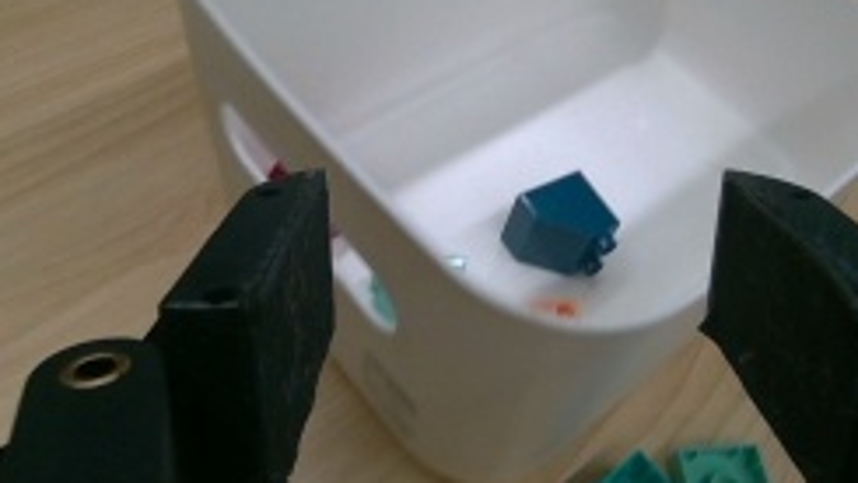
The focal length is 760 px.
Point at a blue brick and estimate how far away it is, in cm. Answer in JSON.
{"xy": [558, 225], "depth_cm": 29.2}
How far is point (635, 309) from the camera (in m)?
0.312
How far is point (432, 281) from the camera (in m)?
0.157
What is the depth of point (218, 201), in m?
0.323
